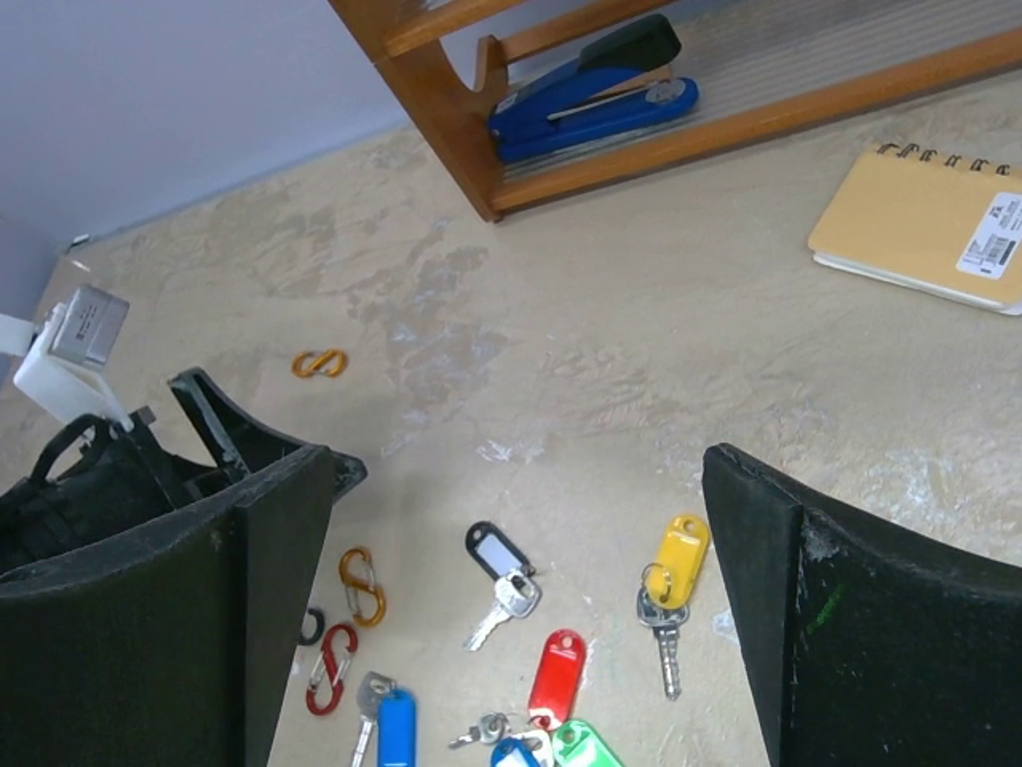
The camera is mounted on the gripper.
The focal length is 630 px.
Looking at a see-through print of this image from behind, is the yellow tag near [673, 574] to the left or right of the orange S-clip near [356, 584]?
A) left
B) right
A
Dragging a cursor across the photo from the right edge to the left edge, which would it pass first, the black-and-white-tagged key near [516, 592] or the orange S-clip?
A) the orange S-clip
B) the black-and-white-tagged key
B
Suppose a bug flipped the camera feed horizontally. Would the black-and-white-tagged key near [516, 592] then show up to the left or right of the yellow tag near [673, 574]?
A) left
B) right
B
